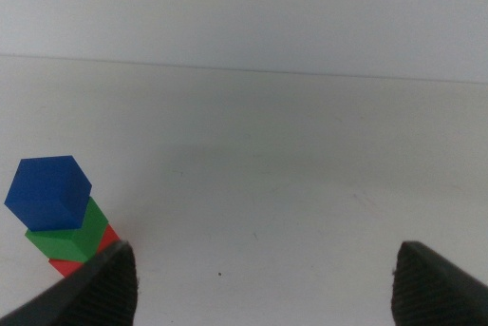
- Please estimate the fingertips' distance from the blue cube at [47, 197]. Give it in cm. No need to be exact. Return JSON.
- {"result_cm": 31}
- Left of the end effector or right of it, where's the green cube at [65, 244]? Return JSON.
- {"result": "left"}
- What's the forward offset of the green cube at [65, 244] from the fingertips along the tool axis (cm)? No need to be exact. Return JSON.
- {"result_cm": 26}
